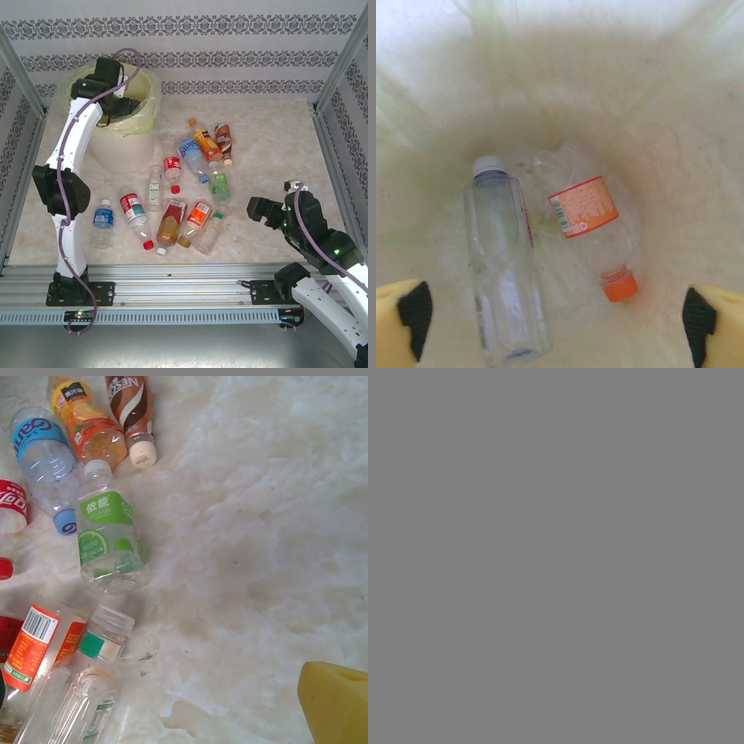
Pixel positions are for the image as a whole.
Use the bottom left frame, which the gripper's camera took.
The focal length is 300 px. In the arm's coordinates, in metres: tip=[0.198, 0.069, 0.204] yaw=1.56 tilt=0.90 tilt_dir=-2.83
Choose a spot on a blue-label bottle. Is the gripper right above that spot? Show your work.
Blue-label bottle: pixel (41, 453)
Going straight down, the gripper lands at: (233, 681)
Gap right in the picture ~ -0.192 m
Gap up in the picture ~ 0.263 m
Picture right, in the arm's axes = (cos(yaw), sin(yaw)) = (cos(1.56), sin(1.56)) = (0.011, 1.000)
Picture up, in the arm's axes = (-sin(yaw), cos(yaw)) = (-1.000, 0.011)
Move = gap right * picture right + gap up * picture up = -0.192 * (0.011, 1.000) + 0.263 * (-1.000, 0.011) = (-0.265, -0.189) m
New position = tip + move = (0.198, 0.069) + (-0.265, -0.189) = (-0.067, -0.120) m
Distance to move = sqrt((-0.265)**2 + (-0.189)**2) = 0.325 m
Lined up (within 0.02 m)? 0.325 >= 0.02, so no
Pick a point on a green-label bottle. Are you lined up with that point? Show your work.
Green-label bottle: pixel (106, 533)
Going straight down, the gripper lands at: (233, 681)
Gap right in the picture ~ -0.099 m
Gap up in the picture ~ 0.137 m
Picture right, in the arm's axes = (cos(yaw), sin(yaw)) = (cos(1.56), sin(1.56)) = (0.011, 1.000)
Picture up, in the arm's axes = (-sin(yaw), cos(yaw)) = (-1.000, 0.011)
Move = gap right * picture right + gap up * picture up = -0.099 * (0.011, 1.000) + 0.137 * (-1.000, 0.011) = (-0.138, -0.097) m
New position = tip + move = (0.198, 0.069) + (-0.138, -0.097) = (0.060, -0.028) m
Distance to move = sqrt((-0.138)**2 + (-0.097)**2) = 0.169 m
Lined up (within 0.02 m)? 0.169 >= 0.02, so no
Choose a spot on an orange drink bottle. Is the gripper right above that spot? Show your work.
Orange drink bottle: pixel (87, 418)
Going straight down, the gripper lands at: (233, 681)
Gap right in the picture ~ -0.129 m
Gap up in the picture ~ 0.296 m
Picture right, in the arm's axes = (cos(yaw), sin(yaw)) = (cos(1.56), sin(1.56)) = (0.011, 1.000)
Picture up, in the arm's axes = (-sin(yaw), cos(yaw)) = (-1.000, 0.011)
Move = gap right * picture right + gap up * picture up = -0.129 * (0.011, 1.000) + 0.296 * (-1.000, 0.011) = (-0.297, -0.126) m
New position = tip + move = (0.198, 0.069) + (-0.297, -0.126) = (-0.099, -0.057) m
Distance to move = sqrt((-0.297)**2 + (-0.126)**2) = 0.323 m
Lined up (within 0.02 m)? 0.323 >= 0.02, so no
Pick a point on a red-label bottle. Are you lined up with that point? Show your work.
Red-label bottle: pixel (1, 503)
Going straight down, the gripper lands at: (233, 681)
Gap right in the picture ~ -0.254 m
Gap up in the picture ~ 0.212 m
Picture right, in the arm's axes = (cos(yaw), sin(yaw)) = (cos(1.56), sin(1.56)) = (0.011, 1.000)
Picture up, in the arm's axes = (-sin(yaw), cos(yaw)) = (-1.000, 0.011)
Move = gap right * picture right + gap up * picture up = -0.254 * (0.011, 1.000) + 0.212 * (-1.000, 0.011) = (-0.215, -0.252) m
New position = tip + move = (0.198, 0.069) + (-0.215, -0.252) = (-0.017, -0.183) m
Distance to move = sqrt((-0.215)**2 + (-0.252)**2) = 0.331 m
Lined up (within 0.02 m)? 0.331 >= 0.02, so no
